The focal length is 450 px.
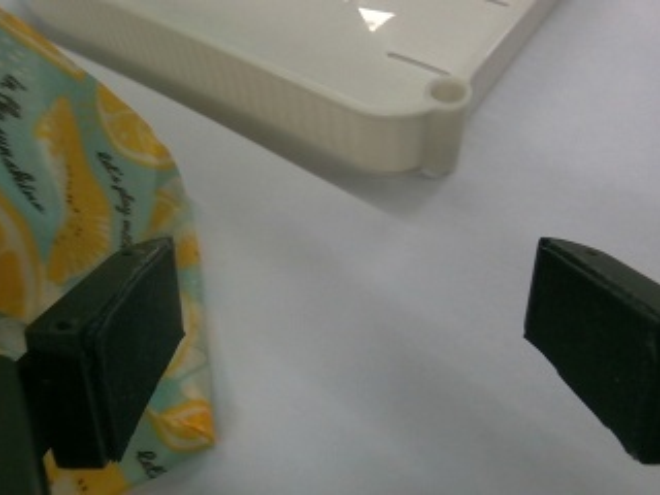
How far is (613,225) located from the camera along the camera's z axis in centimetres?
16.4

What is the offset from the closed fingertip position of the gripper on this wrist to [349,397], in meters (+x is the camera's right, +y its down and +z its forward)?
(-0.002, 0.042, 0.032)

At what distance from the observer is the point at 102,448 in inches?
2.64

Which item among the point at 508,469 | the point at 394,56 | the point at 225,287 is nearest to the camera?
the point at 508,469

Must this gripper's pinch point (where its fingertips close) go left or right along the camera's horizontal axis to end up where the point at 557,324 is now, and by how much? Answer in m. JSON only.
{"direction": "right", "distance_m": 0.037}

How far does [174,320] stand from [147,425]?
5.4 cm

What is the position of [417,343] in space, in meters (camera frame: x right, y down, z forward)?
(0.029, 0.032, 0.151)

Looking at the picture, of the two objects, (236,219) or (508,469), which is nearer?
(508,469)

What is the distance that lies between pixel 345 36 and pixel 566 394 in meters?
0.20

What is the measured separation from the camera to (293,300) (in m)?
0.17

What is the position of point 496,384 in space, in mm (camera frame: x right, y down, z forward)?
(52, 43, 141)

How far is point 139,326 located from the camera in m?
0.08

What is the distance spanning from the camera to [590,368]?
0.08 metres

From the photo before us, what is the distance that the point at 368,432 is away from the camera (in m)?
0.14

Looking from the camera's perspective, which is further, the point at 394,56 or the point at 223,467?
the point at 394,56

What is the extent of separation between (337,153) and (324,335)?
0.265 ft

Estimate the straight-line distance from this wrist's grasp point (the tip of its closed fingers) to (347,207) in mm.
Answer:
76

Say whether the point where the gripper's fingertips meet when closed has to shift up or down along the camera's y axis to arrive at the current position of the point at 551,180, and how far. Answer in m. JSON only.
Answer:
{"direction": "up", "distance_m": 0.033}

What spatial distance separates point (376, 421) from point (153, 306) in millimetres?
84

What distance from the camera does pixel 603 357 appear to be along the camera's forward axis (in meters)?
0.08

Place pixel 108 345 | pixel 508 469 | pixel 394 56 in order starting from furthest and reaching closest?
pixel 394 56
pixel 508 469
pixel 108 345

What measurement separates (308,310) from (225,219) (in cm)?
5.7

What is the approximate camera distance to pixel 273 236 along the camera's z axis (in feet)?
0.60

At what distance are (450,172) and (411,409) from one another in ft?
0.32

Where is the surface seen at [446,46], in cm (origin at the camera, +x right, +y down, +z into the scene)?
(5.8, -10.0, 22.3)

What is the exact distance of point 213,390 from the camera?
0.15 metres

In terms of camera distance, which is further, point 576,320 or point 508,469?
point 508,469
